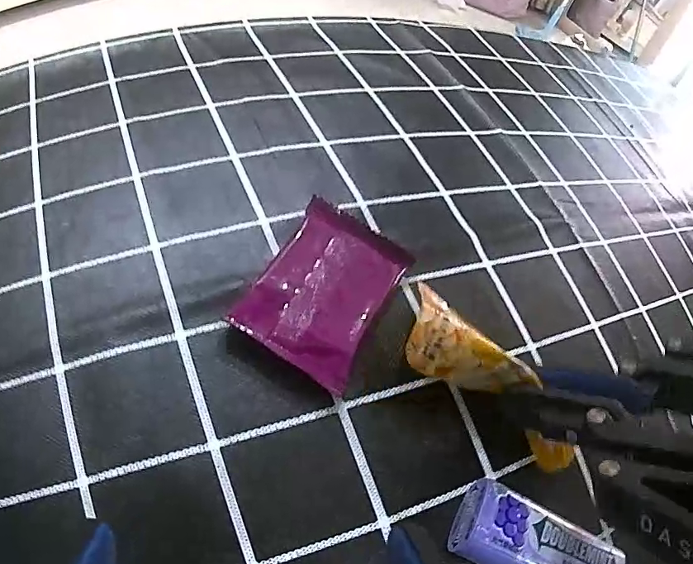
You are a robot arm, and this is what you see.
Query: How far does the camera sit from the gridded mat at (157, 112)?
(A) 547 millimeters (B) 264 millimeters (C) 380 millimeters
Result: (B) 264 millimeters
Query: How much deeper does the spot at pixel (403, 328) sit in the image than the gum pack at (537, 550)?
(A) 61 millimeters (B) 15 millimeters (C) 30 millimeters
Result: (A) 61 millimeters
Query: How much distance separates the camera from the spot at pixel (169, 518)?
(A) 70 millimeters (B) 103 millimeters (C) 228 millimeters (D) 154 millimeters
Result: (D) 154 millimeters
Query: I want to know how far the spot at pixel (58, 223) is from the camera.
(A) 329 millimeters (B) 515 millimeters (C) 210 millimeters
Result: (C) 210 millimeters
Query: what is distance of the spot at pixel (559, 463) to the camera
(A) 192 millimeters (B) 103 millimeters
Result: (A) 192 millimeters
Query: From where this photo was taken, how far away is the spot at pixel (224, 31)?
(A) 42 millimeters (B) 83 millimeters (C) 165 millimeters (D) 327 millimeters
Result: (D) 327 millimeters
Query: Is the spot at pixel (315, 164) more distant from the camera than 200 millimeters?
(A) Yes (B) No
Result: (A) Yes
Query: what is distance of the spot at pixel (143, 80) to the camera
(A) 867 millimeters (B) 280 millimeters (C) 408 millimeters (D) 595 millimeters
Result: (B) 280 millimeters
